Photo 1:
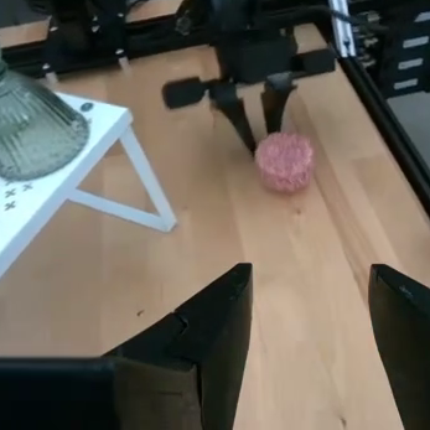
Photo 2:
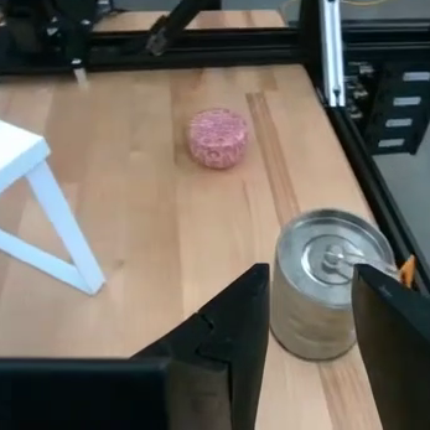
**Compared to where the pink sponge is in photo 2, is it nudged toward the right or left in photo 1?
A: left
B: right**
B

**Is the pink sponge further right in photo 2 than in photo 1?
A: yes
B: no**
B

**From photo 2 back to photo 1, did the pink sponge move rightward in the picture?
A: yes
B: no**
A

